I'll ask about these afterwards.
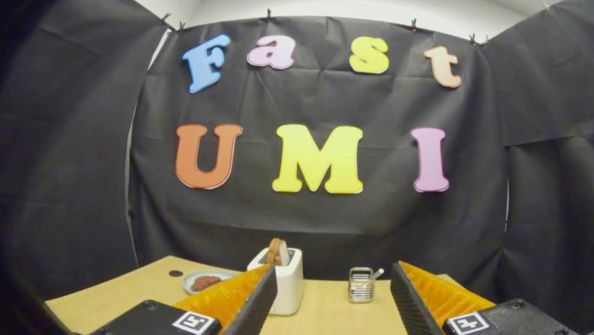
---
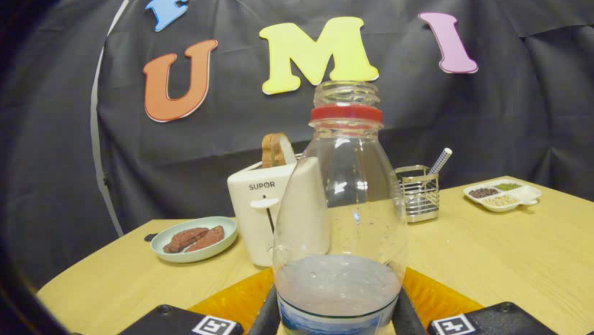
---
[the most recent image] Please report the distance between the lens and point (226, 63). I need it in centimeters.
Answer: approx. 65.9 centimetres
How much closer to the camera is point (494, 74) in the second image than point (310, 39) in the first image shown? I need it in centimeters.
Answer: 44.5 centimetres
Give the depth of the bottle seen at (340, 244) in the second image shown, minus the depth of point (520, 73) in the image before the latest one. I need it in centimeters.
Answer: -58.0 centimetres
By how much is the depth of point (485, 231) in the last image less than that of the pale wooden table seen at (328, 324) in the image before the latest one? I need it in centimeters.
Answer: 18.5 centimetres
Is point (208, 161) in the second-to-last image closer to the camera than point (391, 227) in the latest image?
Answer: no
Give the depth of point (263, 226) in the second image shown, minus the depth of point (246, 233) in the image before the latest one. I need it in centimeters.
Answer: -56.1 centimetres
